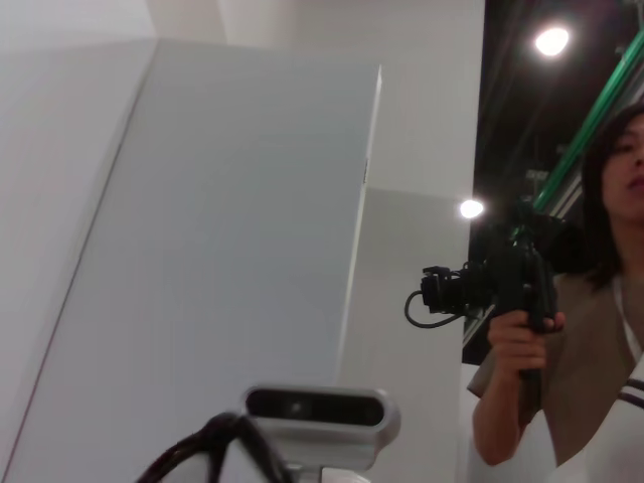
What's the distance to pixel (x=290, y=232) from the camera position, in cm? 86.4 cm
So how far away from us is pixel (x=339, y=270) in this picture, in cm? 84.0 cm
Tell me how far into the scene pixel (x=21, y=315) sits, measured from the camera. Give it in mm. 735 mm
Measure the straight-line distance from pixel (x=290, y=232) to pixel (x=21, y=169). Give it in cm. 34.6 cm
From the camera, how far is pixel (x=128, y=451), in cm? 74.4 cm
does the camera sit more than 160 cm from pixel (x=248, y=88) No
